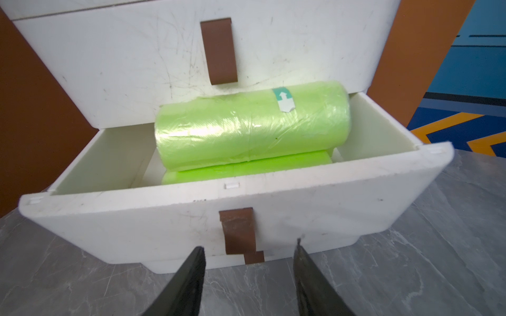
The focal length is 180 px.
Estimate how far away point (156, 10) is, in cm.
11.4
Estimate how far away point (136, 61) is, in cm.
13.0
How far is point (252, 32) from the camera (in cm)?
12.5
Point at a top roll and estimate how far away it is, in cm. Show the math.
Pixel: (222, 129)
Edge pixels: (156, 138), (349, 111)
Span in pixels = √((349 - 156)² + (138 - 111)²) = 195 px
True span ≈ 13.1 cm
Distance from the camera = focal length · true span / span in pixels = 180 · 13.1 / 195 = 12.1 cm
